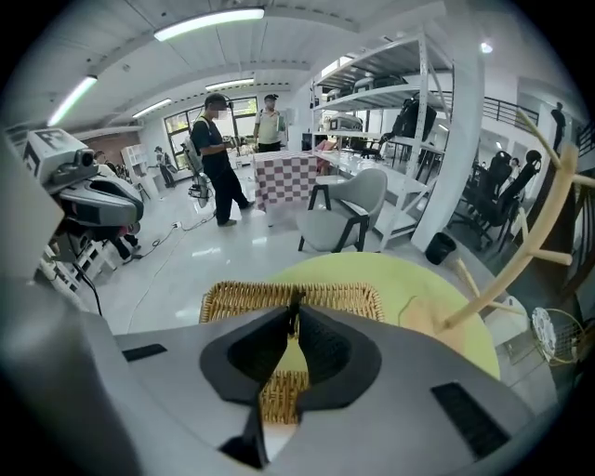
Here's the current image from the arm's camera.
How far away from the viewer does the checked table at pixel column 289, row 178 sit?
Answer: The camera sees the checked table at pixel column 289, row 178 at a depth of 140.8 centimeters.
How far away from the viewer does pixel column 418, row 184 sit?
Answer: The camera sees pixel column 418, row 184 at a depth of 114.7 centimeters.
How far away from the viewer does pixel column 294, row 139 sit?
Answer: The camera sees pixel column 294, row 139 at a depth of 469.9 centimeters.
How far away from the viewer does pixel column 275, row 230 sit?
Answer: The camera sees pixel column 275, row 230 at a depth of 169.2 centimeters.
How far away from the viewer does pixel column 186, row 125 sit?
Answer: The camera sees pixel column 186, row 125 at a depth of 356.1 centimeters.
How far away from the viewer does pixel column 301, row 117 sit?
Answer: The camera sees pixel column 301, row 117 at a depth of 424.4 centimeters.
